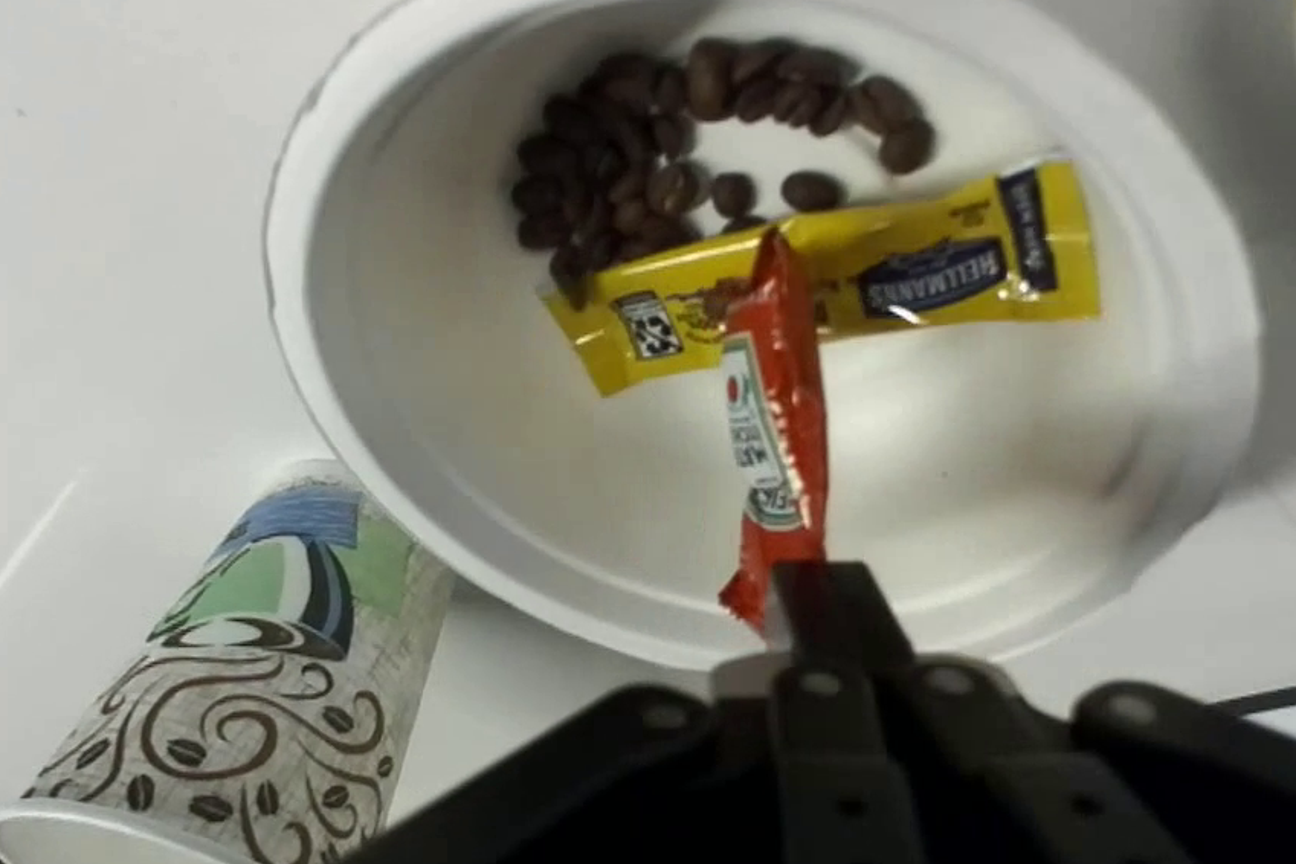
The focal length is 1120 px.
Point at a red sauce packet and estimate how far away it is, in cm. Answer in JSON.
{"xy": [788, 408], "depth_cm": 17.1}
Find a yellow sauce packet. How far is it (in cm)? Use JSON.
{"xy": [941, 272], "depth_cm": 18.9}
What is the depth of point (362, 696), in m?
0.278
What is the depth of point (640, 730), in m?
0.116
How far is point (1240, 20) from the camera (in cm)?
16.8
